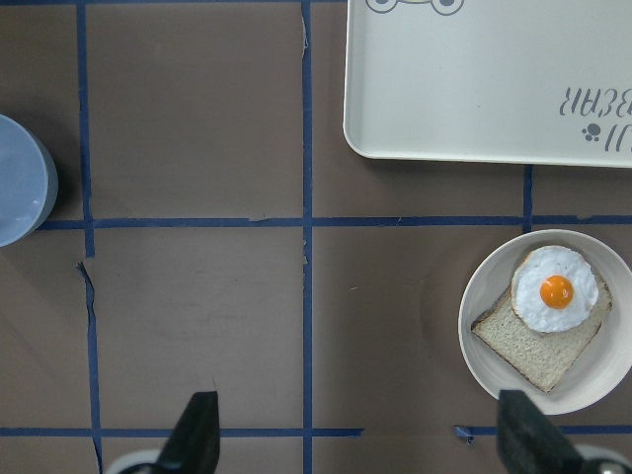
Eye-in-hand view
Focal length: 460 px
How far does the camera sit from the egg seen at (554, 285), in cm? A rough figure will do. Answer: 48 cm
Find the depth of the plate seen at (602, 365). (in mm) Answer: 500 mm
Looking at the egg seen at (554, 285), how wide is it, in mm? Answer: 92 mm
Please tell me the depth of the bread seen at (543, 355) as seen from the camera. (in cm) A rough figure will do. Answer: 49 cm
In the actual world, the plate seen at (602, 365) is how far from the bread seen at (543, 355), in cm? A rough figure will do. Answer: 7 cm
